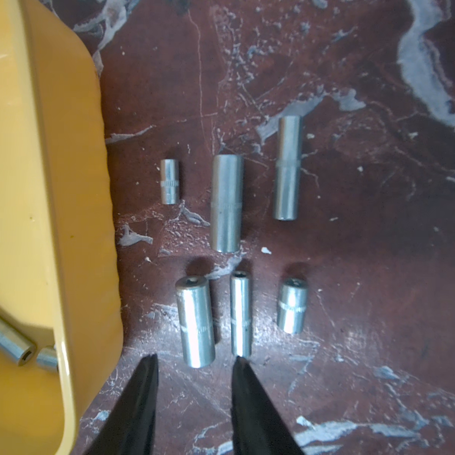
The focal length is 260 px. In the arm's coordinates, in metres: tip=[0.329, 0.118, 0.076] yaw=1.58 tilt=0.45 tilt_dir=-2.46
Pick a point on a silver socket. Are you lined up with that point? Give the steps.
Silver socket: at (191, 286)
Where the gripper would land: (224, 298)
Gap right in the picture ≈ -0.017 m
Gap up in the picture ≈ 0.011 m
Picture right, in the arm's axes = (cos(yaw), sin(yaw)) = (cos(1.58), sin(1.58)) = (-0.009, 1.000)
Picture up, in the arm's axes = (-sin(yaw), cos(yaw)) = (-1.000, -0.009)
Move = gap right · picture right + gap up · picture up = -0.017 · (-0.009, 1.000) + 0.011 · (-1.000, -0.009) = (-0.011, -0.017) m
Goal = tip + move = (0.329, 0.118) + (-0.011, -0.017) = (0.318, 0.101) m
Length of the move = √((-0.011)² + (-0.017)²) = 0.02025 m
Lined up (within 0.02 m)? 0.02025 ≥ 0.02, so no
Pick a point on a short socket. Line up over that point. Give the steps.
Short socket: at (294, 291)
Where the gripper would land: (224, 298)
Gap right in the picture ≈ 0.039 m
Gap up in the picture ≈ 0.014 m
Picture right, in the arm's axes = (cos(yaw), sin(yaw)) = (cos(1.58), sin(1.58)) = (-0.009, 1.000)
Picture up, in the arm's axes = (-sin(yaw), cos(yaw)) = (-1.000, -0.009)
Move = gap right · picture right + gap up · picture up = 0.039 · (-0.009, 1.000) + 0.014 · (-1.000, -0.009) = (-0.014, 0.039) m
Goal = tip + move = (0.329, 0.118) + (-0.014, 0.039) = (0.315, 0.157) m
Length of the move = √((-0.014)² + 0.039²) = 0.041 m
Lined up already (within 0.02 m)? 0.041 ≥ 0.02, so no
